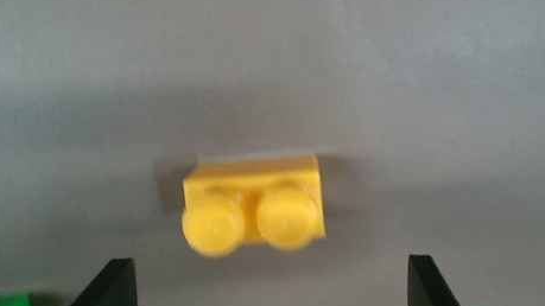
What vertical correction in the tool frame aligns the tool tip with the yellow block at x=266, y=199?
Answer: Offset is 1.1 cm up.
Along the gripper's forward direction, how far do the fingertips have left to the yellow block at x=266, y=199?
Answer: It's 4.0 cm.
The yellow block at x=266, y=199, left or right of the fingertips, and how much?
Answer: Close to 0.6 cm left.
